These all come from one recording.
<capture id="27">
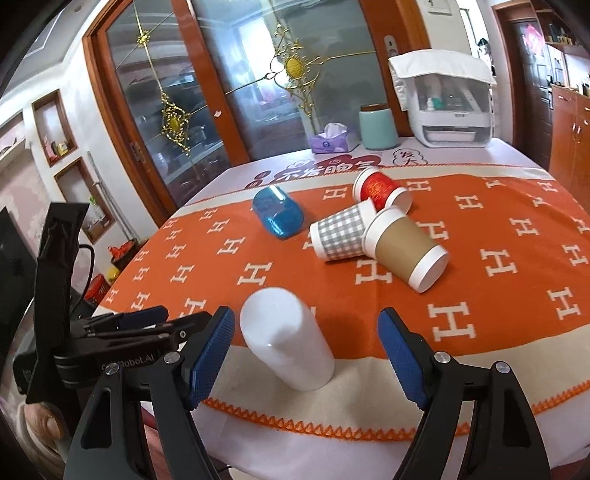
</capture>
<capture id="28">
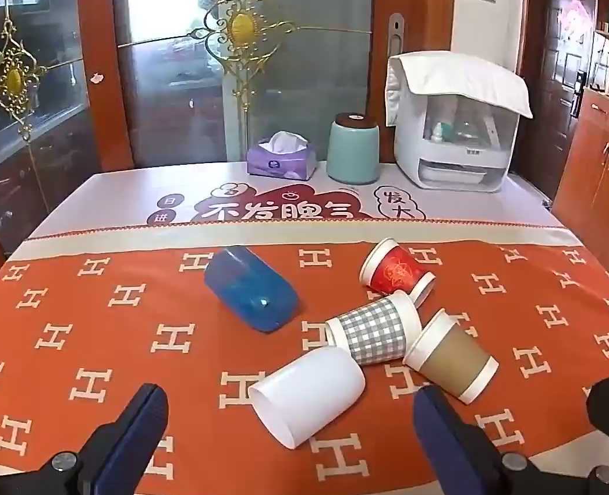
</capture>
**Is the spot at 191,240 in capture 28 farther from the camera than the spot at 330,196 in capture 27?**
Yes

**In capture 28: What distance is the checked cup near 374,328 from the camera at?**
34.0 centimetres

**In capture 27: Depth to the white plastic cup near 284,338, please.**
14.1 centimetres

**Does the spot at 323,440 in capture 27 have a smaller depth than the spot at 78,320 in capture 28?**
Yes

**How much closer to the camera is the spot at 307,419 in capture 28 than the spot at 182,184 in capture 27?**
128.5 centimetres

